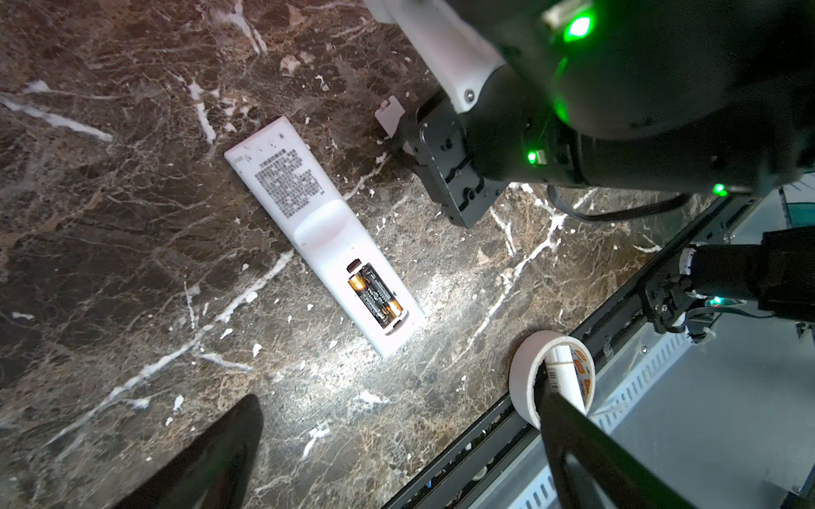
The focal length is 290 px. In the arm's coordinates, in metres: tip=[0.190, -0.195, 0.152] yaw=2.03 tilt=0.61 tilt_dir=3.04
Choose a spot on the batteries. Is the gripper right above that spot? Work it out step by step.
Batteries: pixel (375, 293)
Going straight down, the gripper lands at: (332, 321)
Offset right in the image ≈ 0.030 m
Offset up in the image ≈ 0.022 m
Image right, in the arm's axes = (cos(yaw), sin(yaw)) = (cos(2.03), sin(2.03)) = (-0.443, 0.896)
Image up, in the arm's axes = (-sin(yaw), cos(yaw)) = (-0.896, -0.443)
Move = offset right * image right + offset up * image up = 0.030 * (-0.443, 0.896) + 0.022 * (-0.896, -0.443) = (-0.033, 0.017) m
Target = tip + move = (0.190, -0.195) + (-0.033, 0.017) = (0.157, -0.178) m
Distance to move = sqrt((-0.033)^2 + 0.017^2) = 0.037 m
Lined up (within 0.02 m)? 0.037 >= 0.02, so no
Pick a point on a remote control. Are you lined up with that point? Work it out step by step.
Remote control: pixel (321, 229)
Going straight down, the gripper lands at: (332, 321)
Offset right in the image ≈ -0.010 m
Offset up in the image ≈ 0.067 m
Image right, in the arm's axes = (cos(yaw), sin(yaw)) = (cos(2.03), sin(2.03)) = (-0.443, 0.896)
Image up, in the arm's axes = (-sin(yaw), cos(yaw)) = (-0.896, -0.443)
Move = offset right * image right + offset up * image up = -0.010 * (-0.443, 0.896) + 0.067 * (-0.896, -0.443) = (-0.056, -0.039) m
Target = tip + move = (0.190, -0.195) + (-0.056, -0.039) = (0.134, -0.234) m
Distance to move = sqrt((-0.056)^2 + (-0.039)^2) = 0.068 m
Lined up (within 0.02 m)? 0.068 >= 0.02, so no
